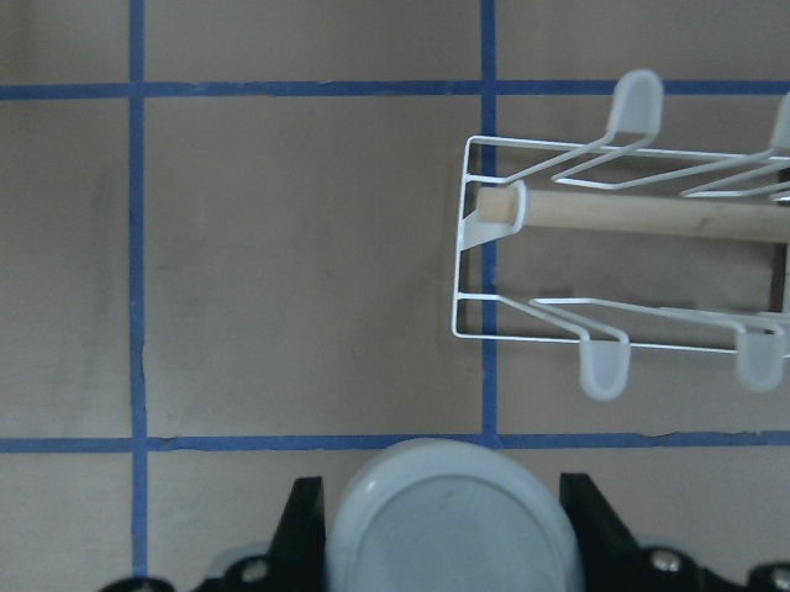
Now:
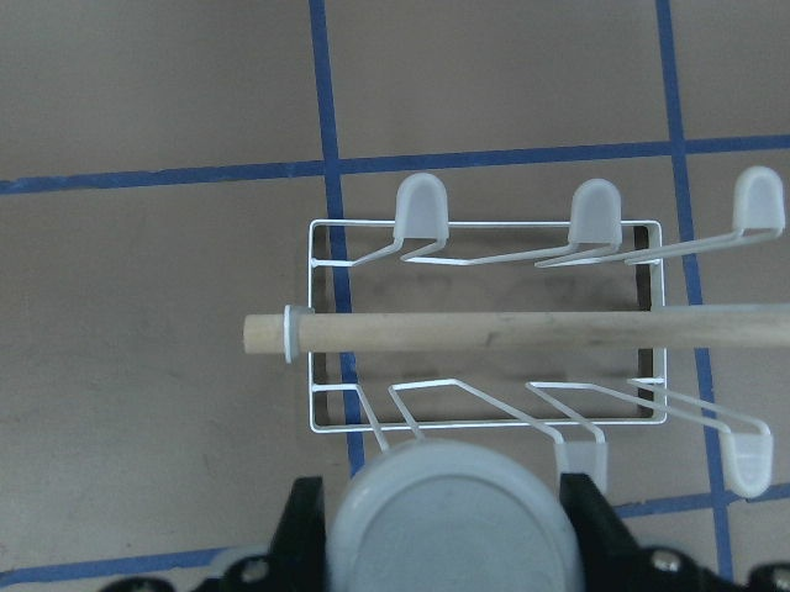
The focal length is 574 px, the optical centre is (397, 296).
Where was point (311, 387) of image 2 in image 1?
[456, 295]
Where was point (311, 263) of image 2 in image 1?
[465, 177]
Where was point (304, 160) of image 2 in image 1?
[463, 79]
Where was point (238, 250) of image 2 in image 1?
[395, 163]
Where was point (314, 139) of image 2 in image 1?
[474, 59]
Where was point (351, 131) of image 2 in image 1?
[509, 53]
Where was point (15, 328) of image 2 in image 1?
[190, 220]
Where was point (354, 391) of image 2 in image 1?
[496, 302]
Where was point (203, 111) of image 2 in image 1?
[370, 27]
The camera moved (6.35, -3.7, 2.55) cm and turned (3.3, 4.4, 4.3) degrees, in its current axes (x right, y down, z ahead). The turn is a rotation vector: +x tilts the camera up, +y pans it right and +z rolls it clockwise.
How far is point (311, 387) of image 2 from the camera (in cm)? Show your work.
Same point in image 1: (456, 295)
Lens distortion: small
With the camera's turn undone = (456, 295) rotated by (-3.3, -4.4, -4.3) degrees = (413, 325)
Parallax in x = 413 - 311 = 102 px
Pixels from centre = 413 - 397 = 16 px
Depth = (focal length * move right - pixels from centre * move ahead) / parallax = (574 * 6.35 - 16 * 2.55) / 102 = (3644.9 - 40.8) / 102 = 3604.1 / 102 = 35.3 cm
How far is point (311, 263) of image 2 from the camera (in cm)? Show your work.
Same point in image 1: (465, 177)
Lens distortion: small
With the camera's turn undone = (465, 177) rotated by (-3.3, -4.4, -4.3) degrees = (412, 209)
Parallax in x = 412 - 311 = 101 px
Pixels from centre = 412 - 397 = 15 px
Depth = (focal length * move right - pixels from centre * move ahead) / parallax = (574 * 6.35 - 15 * 2.55) / 101 = (3644.9 - 38.25) / 101 = 3606.65 / 101 = 35.7 cm
